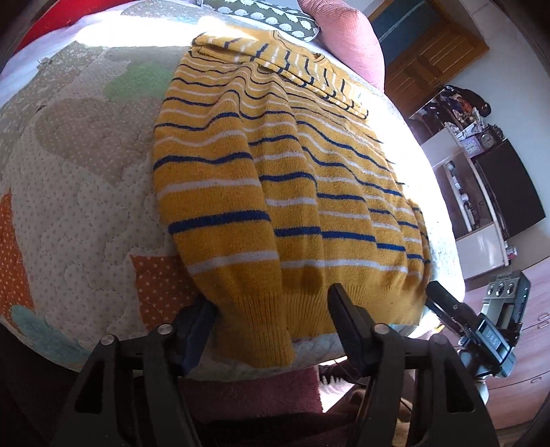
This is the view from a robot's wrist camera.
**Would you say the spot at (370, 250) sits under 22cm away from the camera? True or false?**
True

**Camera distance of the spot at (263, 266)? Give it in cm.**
Looks like 9.8cm.

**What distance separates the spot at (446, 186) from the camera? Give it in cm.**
Somewhere near 122.0cm.

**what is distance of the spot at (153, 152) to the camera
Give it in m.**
I'd estimate 0.108m.

